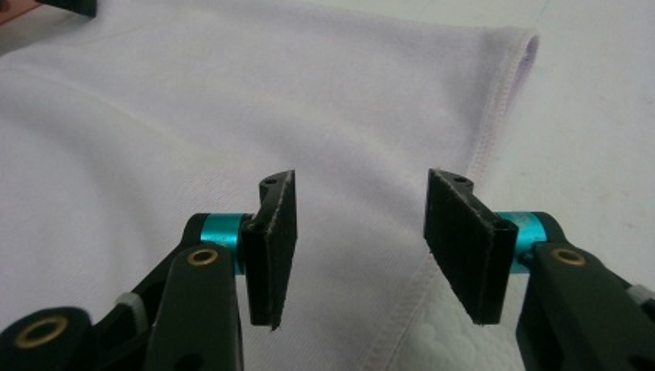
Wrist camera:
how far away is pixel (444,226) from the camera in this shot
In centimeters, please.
8.9 centimeters

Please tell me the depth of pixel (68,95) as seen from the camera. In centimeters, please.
23.5 centimeters

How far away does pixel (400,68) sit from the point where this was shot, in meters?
0.199 meters

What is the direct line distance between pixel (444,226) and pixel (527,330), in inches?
1.2 inches

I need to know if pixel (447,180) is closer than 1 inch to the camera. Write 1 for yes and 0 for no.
0

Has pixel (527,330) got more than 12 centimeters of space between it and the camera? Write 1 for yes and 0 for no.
0

